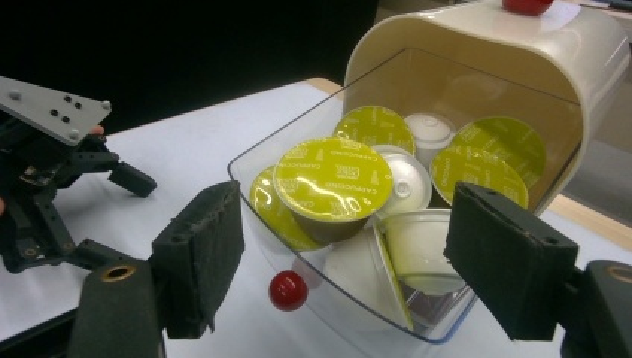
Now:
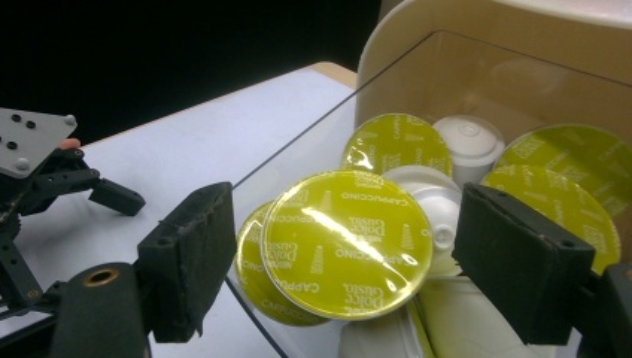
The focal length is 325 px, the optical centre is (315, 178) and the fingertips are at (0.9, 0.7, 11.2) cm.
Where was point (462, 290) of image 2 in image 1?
[413, 220]
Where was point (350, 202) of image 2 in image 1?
[336, 156]
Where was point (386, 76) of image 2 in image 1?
[367, 79]
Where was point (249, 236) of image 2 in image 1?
[261, 181]
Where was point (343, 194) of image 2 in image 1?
[332, 151]
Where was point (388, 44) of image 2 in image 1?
[369, 54]
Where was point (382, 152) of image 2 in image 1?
[362, 134]
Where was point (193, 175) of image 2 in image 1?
[197, 166]
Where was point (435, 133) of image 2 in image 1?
[404, 122]
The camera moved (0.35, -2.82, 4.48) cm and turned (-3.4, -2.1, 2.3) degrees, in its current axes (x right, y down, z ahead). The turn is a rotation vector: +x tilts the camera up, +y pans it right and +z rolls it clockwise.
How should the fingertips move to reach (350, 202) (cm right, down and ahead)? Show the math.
Same point in image 1: (336, 156)
Lens distortion: small
Corrected for the turn = (336, 156) rotated by (3.4, 2.1, -2.3) degrees = (347, 135)
Disparity in y = 135 - 202 = -67 px
Pixels from centre = 135 - 178 = -43 px
Depth = (focal length · move down - pixels from centre · move ahead) / disparity = (325 · (-2.82) - (-43) · 4.48) / (-67) = (-916.5 - (-192.64)) / (-67) = -723.86 / (-67) = 10.8 cm
Right of the camera = (x - centre x) · depth / focal length = (350 - 315) · 10.8 / 325 = 1.2 cm
Down from the camera = (y - centre y) · depth / focal length = (202 - 178) · 10.8 / 325 = 0.8 cm
Offset = (right, down, depth) - fingertips = (1.2, 0.8, 10.8) - (0.9, 0.7, 11.2) = (0.3, 0.1, -0.4) cm
Between the fingers? yes
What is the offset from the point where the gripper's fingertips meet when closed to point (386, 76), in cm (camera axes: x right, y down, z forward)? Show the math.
Same point in image 1: (367, 79)
Lens distortion: small
Corrected for the turn = (367, 79) rotated by (3.4, 2.1, -2.3) degrees = (376, 54)
Disparity in y = 54 - 76 = -22 px
Pixels from centre = 54 - 178 = -124 px
Depth = (focal length · move down - pixels from centre · move ahead) / disparity = (325 · (-2.82) - (-124) · 4.48) / (-22) = (-916.5 - (-555.52)) / (-22) = -360.98 / (-22) = 16.4 cm
Right of the camera = (x - centre x) · depth / focal length = (386 - 315) · 16.4 / 325 = 3.6 cm
Down from the camera = (y - centre y) · depth / focal length = (76 - 178) · 16.4 / 325 = -5.1 cm
Offset = (right, down, depth) - fingertips = (3.6, -5.1, 16.4) - (0.9, 0.7, 11.2) = (2.7, -5.8, 5.2) cm
Between the fingers? no
